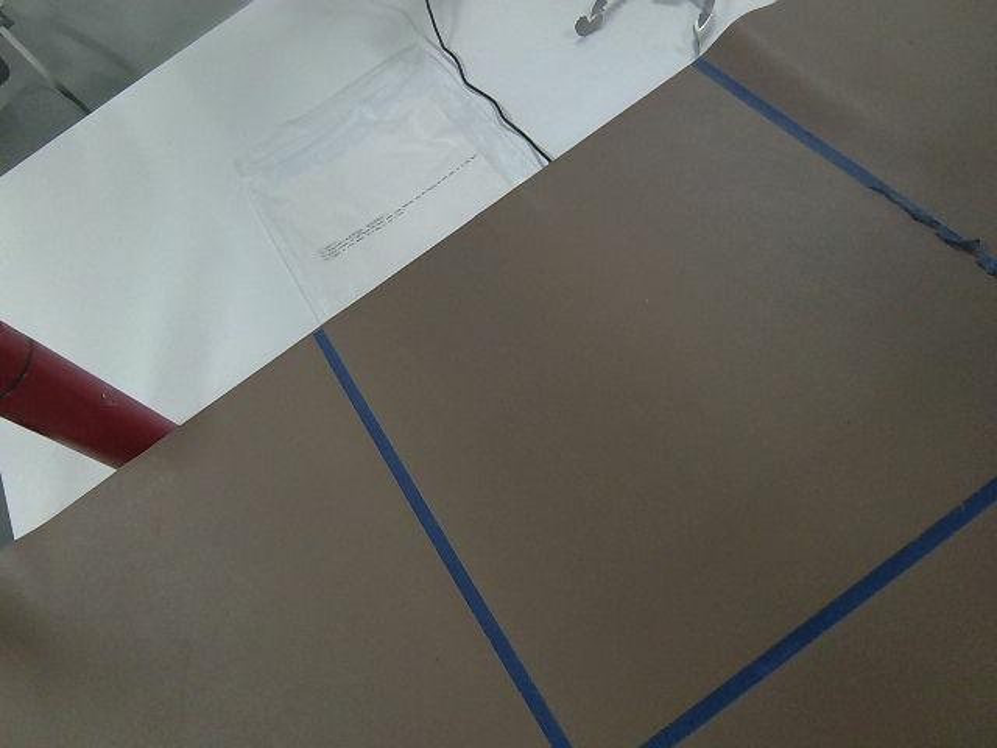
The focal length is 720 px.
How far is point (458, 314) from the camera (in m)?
0.573
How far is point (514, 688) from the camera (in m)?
0.438
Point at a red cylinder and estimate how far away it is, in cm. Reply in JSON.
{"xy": [63, 413], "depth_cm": 58.4}
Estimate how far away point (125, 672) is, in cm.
51.3
